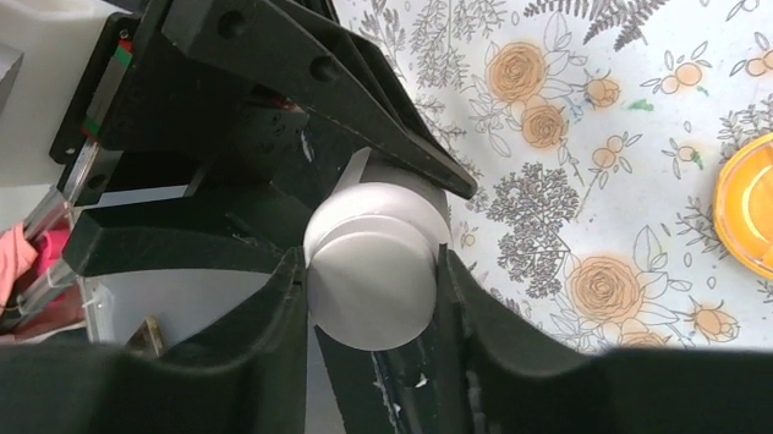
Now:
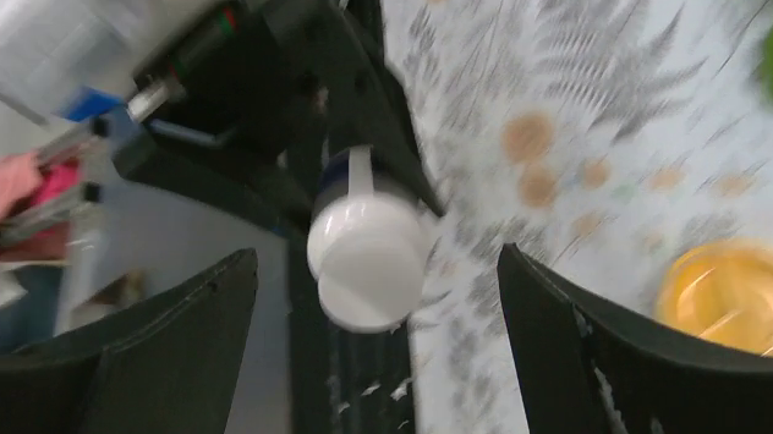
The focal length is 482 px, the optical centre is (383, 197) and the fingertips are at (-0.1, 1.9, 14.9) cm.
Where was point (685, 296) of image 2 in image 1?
[748, 198]
